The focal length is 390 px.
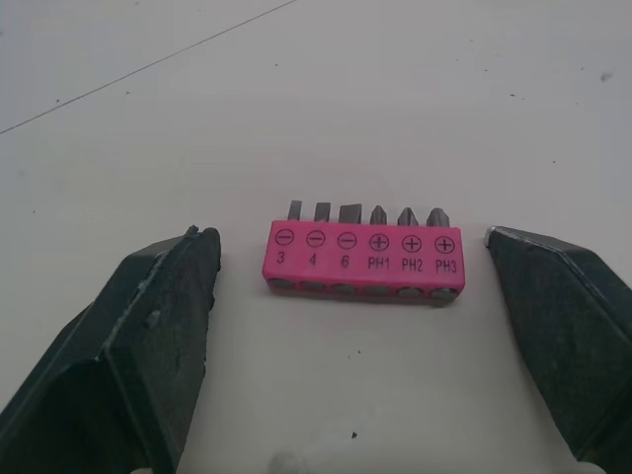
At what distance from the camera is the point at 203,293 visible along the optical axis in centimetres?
8.0

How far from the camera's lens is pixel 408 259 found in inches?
3.51

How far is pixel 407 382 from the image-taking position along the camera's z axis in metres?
0.085

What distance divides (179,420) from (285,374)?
27 mm

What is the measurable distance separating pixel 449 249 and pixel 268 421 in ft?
0.182

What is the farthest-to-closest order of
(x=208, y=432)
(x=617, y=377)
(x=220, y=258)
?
(x=220, y=258) > (x=208, y=432) > (x=617, y=377)

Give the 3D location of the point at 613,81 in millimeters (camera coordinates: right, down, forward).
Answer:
(101, -54, 132)

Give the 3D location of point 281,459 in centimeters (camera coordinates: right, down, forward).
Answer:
(-0.7, 4.5, 7.8)

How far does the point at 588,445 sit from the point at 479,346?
0.029 metres

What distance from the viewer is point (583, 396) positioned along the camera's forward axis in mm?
63

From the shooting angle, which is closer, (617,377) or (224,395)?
(617,377)

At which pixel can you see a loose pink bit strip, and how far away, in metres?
(362, 258), 0.090 metres

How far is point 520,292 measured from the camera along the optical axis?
79 mm

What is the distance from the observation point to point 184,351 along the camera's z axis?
7.1cm

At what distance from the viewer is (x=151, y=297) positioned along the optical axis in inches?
2.42

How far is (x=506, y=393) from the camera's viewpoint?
0.274 ft

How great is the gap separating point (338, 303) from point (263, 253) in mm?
24

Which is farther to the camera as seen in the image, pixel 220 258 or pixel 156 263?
pixel 220 258
